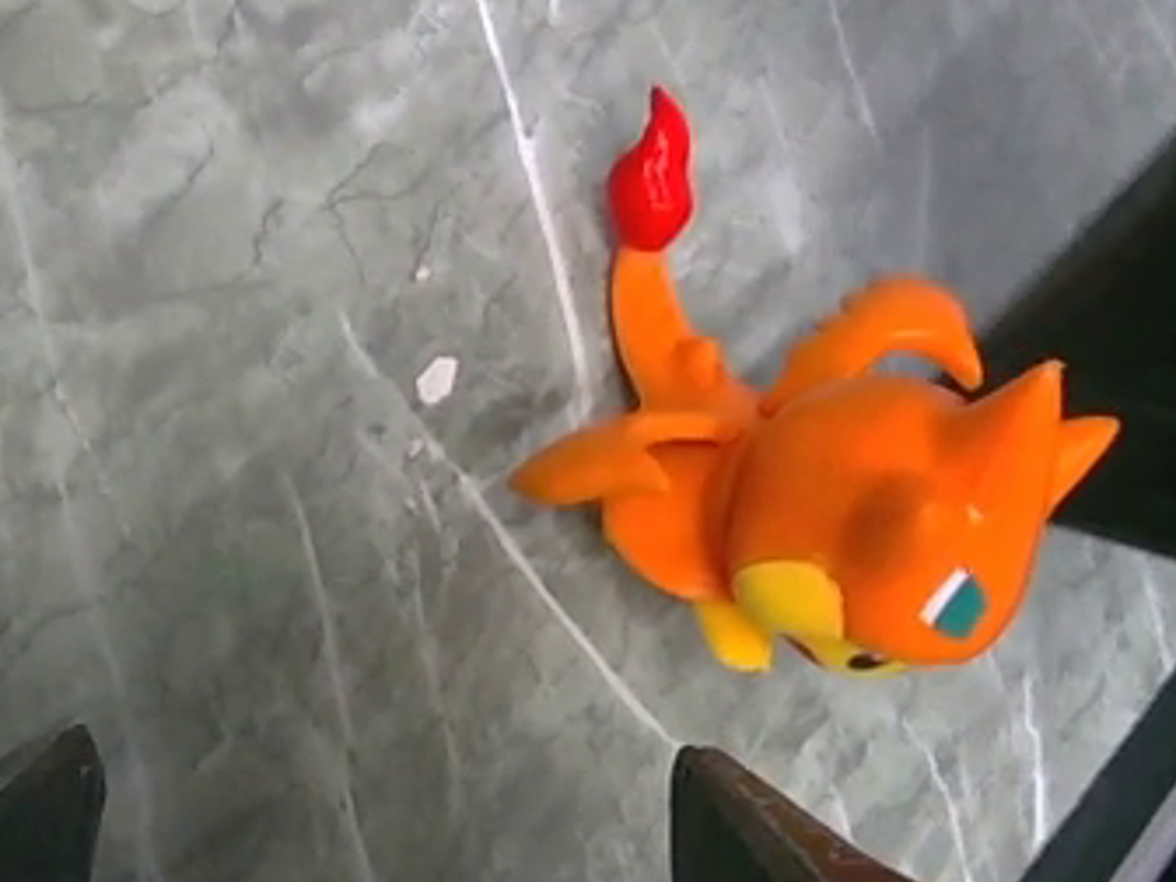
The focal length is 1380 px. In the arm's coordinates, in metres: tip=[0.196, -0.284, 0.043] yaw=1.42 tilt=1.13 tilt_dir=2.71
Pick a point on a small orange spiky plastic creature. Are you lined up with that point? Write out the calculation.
Small orange spiky plastic creature: pixel (845, 512)
Going straight down, the gripper lands at: (265, 783)
Offset right in the image ≈ 0.053 m
Offset up in the image ≈ 0.032 m
Image right, in the arm's axes = (cos(yaw), sin(yaw)) = (cos(1.42), sin(1.42)) = (0.150, 0.989)
Image up, in the arm's axes = (-sin(yaw), cos(yaw)) = (-0.989, 0.150)
Move = offset right · image right + offset up · image up = 0.053 · (0.150, 0.989) + 0.032 · (-0.989, 0.150) = (-0.024, 0.057) m
New position = tip + move = (0.196, -0.284) + (-0.024, 0.057) = (0.172, -0.227) m
Length of the move = √((-0.024)² + 0.057²) = 0.062 m
Lined up (within 0.02 m)? 0.062 ≥ 0.02, so no
